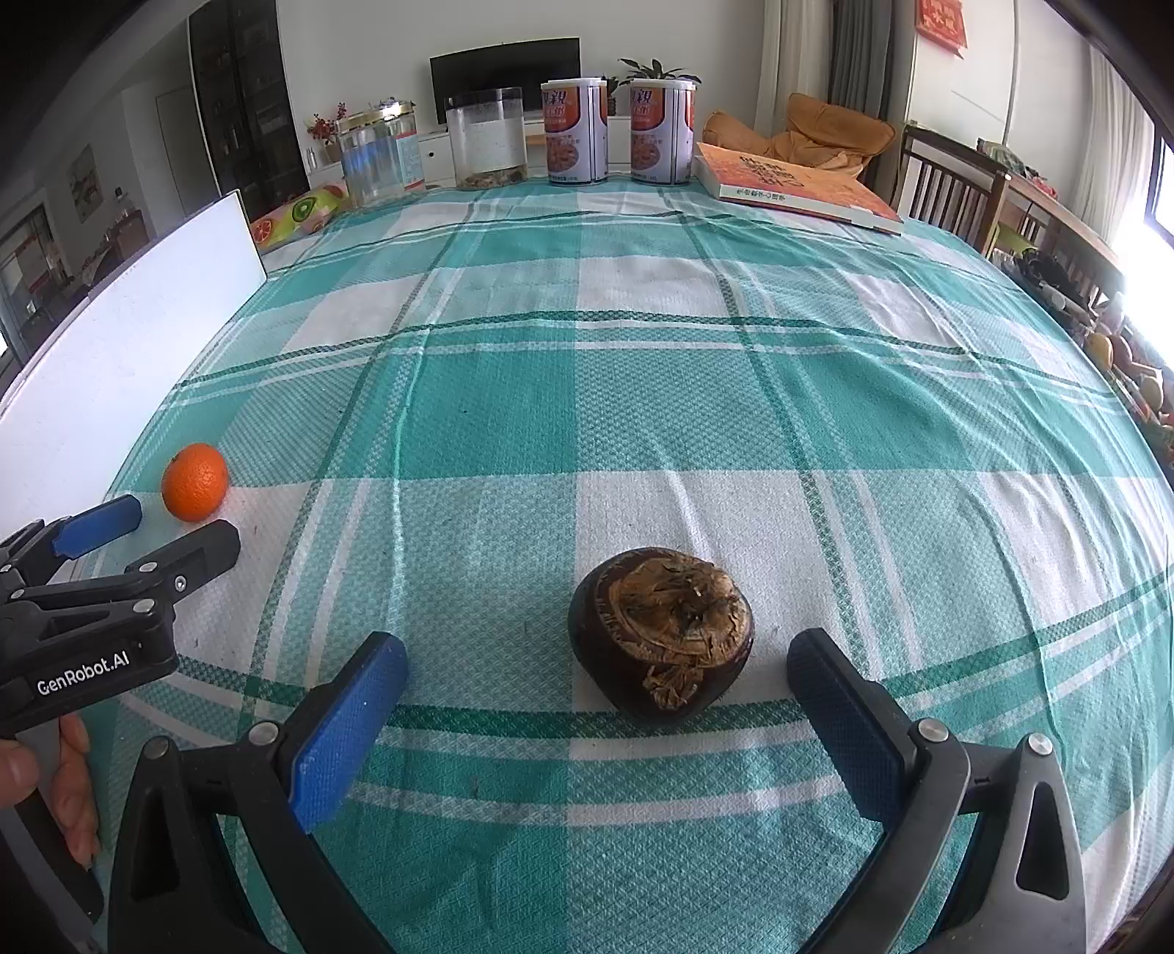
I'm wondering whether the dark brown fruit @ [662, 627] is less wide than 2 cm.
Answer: No.
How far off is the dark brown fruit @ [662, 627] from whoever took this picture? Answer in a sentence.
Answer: The camera sees the dark brown fruit @ [662, 627] at a depth of 9.2 cm.
